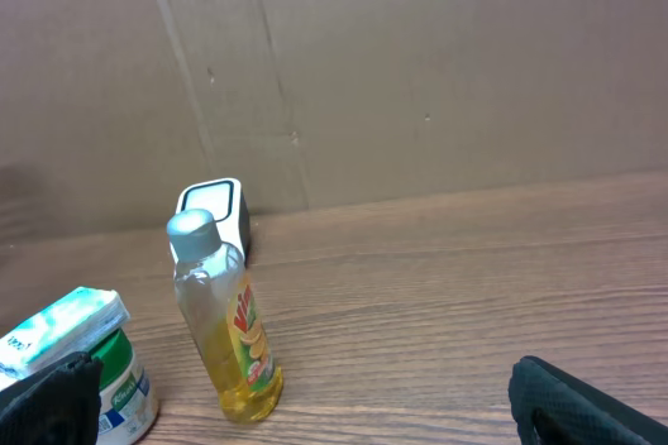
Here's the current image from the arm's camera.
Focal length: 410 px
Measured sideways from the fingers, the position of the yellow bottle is 2.7 inches left.
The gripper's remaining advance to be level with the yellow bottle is 6.1 inches.
